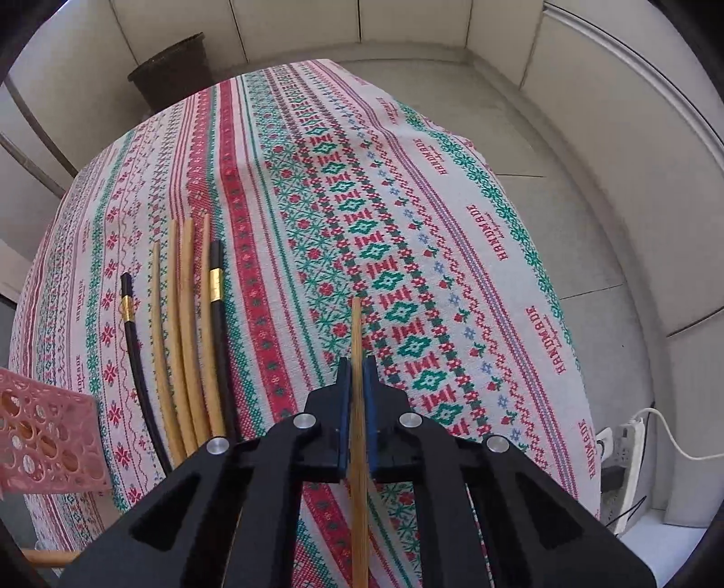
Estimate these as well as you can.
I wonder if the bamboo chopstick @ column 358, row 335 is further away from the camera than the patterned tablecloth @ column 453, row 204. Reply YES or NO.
NO
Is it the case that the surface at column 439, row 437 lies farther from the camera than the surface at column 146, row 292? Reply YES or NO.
NO
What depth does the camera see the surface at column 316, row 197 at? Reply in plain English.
The depth is 163mm.
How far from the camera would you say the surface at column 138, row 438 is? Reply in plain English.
The depth is 112mm.
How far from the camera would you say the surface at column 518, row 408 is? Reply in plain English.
The camera is 112mm from the surface at column 518, row 408.
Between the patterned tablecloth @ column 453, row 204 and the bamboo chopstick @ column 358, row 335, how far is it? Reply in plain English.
It comes to 100mm.
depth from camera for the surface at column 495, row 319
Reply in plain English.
129mm, roughly.
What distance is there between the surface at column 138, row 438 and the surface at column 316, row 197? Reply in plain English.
The distance is about 188mm.
